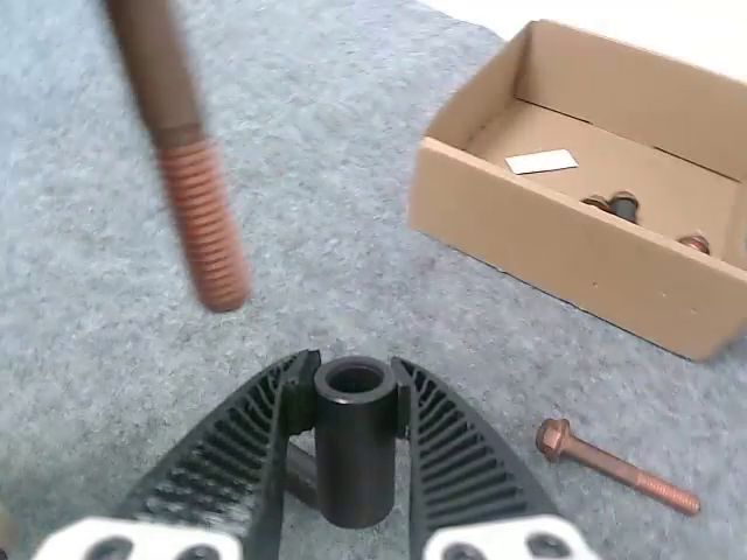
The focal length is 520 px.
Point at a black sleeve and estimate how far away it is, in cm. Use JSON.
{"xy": [353, 438], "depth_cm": 12.0}
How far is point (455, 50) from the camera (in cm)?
48.4
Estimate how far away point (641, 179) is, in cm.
38.6
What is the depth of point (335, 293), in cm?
30.3
